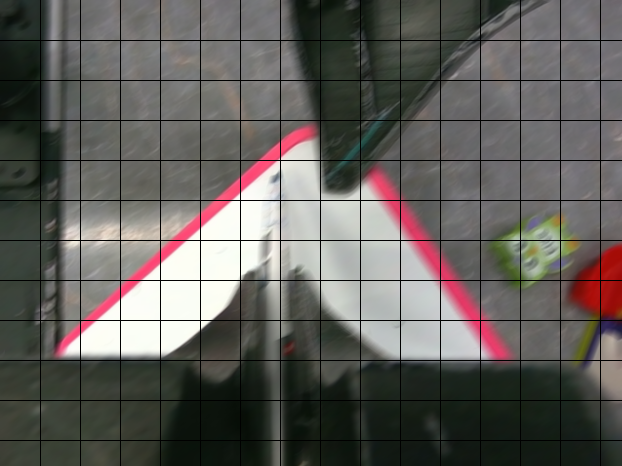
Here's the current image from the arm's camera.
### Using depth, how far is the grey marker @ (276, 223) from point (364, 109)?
~55 mm

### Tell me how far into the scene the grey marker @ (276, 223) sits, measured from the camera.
About 161 mm.

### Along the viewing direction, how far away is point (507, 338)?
391 mm from the camera.

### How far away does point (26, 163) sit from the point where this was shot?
338 mm, roughly.

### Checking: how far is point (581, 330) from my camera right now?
Its depth is about 404 mm.

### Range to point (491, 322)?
It's roughly 392 mm from the lens.

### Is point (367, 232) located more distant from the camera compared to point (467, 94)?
No.

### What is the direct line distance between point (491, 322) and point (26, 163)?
Around 430 mm, point to point.

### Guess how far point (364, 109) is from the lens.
Roughly 161 mm.

